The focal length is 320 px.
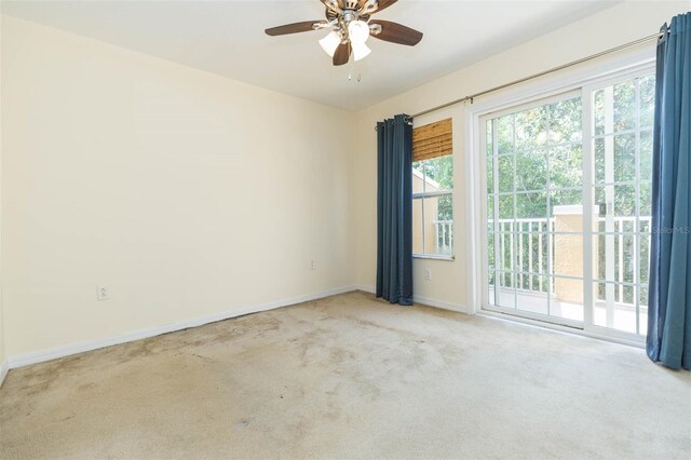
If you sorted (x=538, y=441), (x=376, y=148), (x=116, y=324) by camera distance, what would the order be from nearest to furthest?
1. (x=538, y=441)
2. (x=116, y=324)
3. (x=376, y=148)

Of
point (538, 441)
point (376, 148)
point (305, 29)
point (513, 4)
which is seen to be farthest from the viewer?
point (376, 148)

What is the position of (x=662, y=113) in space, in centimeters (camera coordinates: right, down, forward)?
(206, -75, 207)

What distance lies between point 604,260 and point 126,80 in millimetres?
4252

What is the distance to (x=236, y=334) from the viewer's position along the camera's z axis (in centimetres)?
284

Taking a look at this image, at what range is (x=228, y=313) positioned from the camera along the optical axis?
131 inches

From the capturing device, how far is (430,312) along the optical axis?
11.0ft

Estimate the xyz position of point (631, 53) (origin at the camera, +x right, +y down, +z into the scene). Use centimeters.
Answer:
(204, -126, 228)

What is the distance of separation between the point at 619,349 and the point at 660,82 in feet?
6.07

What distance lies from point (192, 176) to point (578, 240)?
3.62 metres

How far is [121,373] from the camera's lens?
2135 mm

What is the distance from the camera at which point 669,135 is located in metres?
2.03

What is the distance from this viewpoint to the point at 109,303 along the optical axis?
104 inches

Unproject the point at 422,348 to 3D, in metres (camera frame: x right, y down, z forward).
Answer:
(0.59, 0.90, 2.43)

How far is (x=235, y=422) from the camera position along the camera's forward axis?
157 centimetres

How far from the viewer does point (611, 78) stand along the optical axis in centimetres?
243

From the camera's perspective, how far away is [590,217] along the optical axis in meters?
2.56

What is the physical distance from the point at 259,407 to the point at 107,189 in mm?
2201

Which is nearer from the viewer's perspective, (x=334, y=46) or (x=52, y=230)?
(x=334, y=46)

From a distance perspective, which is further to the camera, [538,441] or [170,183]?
[170,183]

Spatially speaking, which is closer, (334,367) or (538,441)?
(538,441)

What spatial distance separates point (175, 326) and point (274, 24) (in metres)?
2.74

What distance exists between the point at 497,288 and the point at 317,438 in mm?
2481
